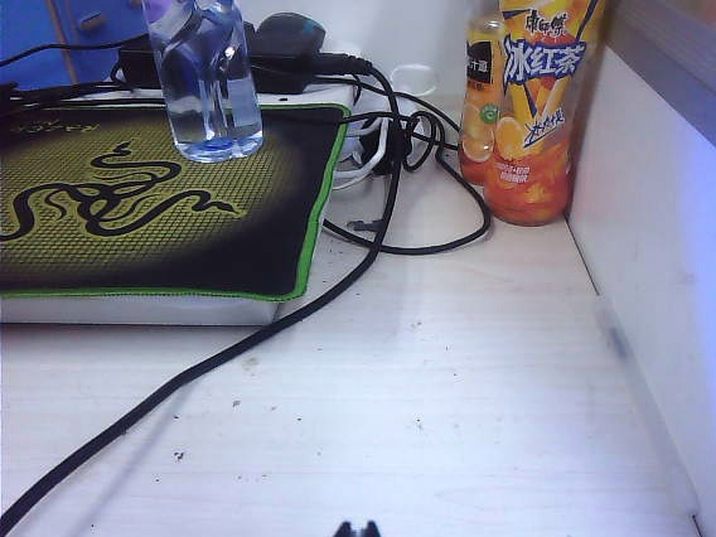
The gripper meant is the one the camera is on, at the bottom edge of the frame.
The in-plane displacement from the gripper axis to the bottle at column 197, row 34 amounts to 11.9 centimeters left and 3.9 centimeters up.
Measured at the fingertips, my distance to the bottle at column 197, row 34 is 32.1 centimeters.
